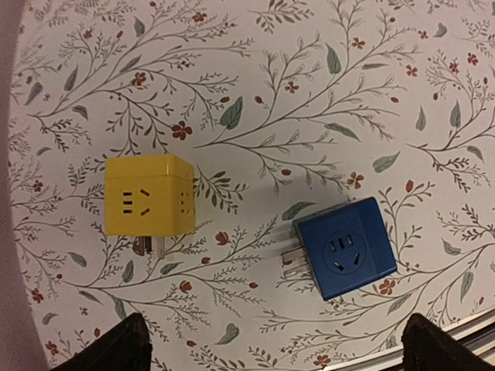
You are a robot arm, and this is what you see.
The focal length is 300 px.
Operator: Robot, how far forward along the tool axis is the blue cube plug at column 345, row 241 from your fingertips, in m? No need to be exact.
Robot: About 0.10 m
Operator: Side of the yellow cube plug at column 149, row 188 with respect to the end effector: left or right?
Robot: Left
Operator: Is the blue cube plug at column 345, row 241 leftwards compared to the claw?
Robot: No
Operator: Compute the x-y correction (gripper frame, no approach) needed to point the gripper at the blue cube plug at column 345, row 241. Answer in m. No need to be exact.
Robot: 0.05 m to the right, then 0.03 m down
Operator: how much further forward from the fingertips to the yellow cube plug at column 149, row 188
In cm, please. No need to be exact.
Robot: About 12 cm
